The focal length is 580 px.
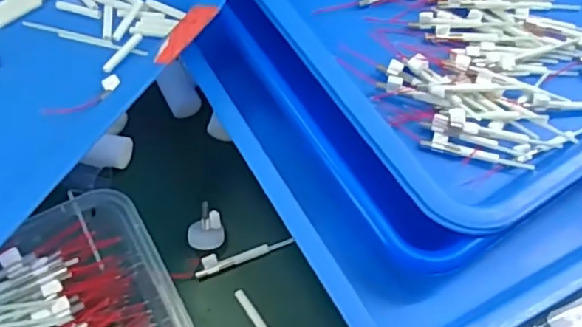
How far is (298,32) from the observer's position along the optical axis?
1.140 feet

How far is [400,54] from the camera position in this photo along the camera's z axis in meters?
0.350

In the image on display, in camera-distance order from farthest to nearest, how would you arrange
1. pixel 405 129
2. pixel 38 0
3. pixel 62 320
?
1. pixel 38 0
2. pixel 405 129
3. pixel 62 320

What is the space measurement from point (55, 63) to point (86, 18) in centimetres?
4.0

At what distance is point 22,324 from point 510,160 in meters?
0.270

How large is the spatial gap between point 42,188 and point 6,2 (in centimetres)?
15.3

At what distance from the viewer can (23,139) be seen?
12.39 inches

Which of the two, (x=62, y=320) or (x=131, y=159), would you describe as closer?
(x=62, y=320)

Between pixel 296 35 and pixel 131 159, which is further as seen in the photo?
pixel 131 159

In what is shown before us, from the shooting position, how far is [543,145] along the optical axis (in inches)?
12.94

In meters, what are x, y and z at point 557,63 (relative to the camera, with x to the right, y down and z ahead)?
(0.165, -0.062, 0.352)

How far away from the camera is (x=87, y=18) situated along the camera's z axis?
367 mm

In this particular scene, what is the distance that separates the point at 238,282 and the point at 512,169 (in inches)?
6.70

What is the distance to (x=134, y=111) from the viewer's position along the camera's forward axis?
404 mm

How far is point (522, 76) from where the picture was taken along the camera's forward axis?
0.348 meters

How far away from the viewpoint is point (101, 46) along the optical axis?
0.352 metres

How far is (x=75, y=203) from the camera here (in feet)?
1.001

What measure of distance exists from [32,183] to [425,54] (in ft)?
0.752

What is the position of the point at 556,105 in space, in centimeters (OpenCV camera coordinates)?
(15.4, -3.4, 33.1)

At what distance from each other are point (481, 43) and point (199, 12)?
0.560 ft

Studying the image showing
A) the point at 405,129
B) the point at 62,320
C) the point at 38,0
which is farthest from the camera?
the point at 38,0

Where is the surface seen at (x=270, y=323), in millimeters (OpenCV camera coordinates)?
(-11, 89, 327)

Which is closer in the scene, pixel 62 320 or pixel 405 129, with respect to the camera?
pixel 62 320
